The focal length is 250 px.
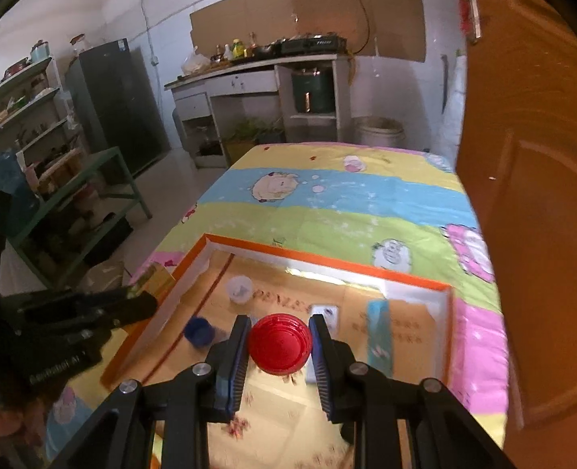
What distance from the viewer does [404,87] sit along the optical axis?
1338 millimetres

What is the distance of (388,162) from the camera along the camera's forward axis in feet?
1.529

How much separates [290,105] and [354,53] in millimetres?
614

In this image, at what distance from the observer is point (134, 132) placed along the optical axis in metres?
2.080

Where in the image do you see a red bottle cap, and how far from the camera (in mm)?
(280, 343), 110 mm

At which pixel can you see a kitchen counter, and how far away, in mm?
(260, 70), 1201 mm

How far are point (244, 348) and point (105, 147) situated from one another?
2.505 metres

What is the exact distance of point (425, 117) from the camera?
1.409m

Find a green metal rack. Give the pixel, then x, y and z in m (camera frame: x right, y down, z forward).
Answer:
(100, 234), at (-1.152, -0.028, 1.197)

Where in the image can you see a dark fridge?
(115,102)

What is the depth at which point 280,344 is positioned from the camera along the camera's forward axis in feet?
0.360

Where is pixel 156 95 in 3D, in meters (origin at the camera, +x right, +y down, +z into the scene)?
(-1.385, -1.535, 2.075)

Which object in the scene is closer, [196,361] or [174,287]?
[196,361]

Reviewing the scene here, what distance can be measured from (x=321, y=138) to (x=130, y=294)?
1.511 metres

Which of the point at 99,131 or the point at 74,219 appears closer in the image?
the point at 74,219

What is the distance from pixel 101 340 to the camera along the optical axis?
0.100m

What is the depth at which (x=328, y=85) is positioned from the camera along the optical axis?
1.239 meters

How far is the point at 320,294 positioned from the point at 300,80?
1414 mm

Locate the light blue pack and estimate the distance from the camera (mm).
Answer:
[380,331], 201 mm

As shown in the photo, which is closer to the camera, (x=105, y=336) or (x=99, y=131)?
(x=105, y=336)

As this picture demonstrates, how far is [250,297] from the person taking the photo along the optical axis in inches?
10.26

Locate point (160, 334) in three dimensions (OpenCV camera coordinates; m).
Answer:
(-0.146, 0.110, 0.236)

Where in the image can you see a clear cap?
(240, 289)
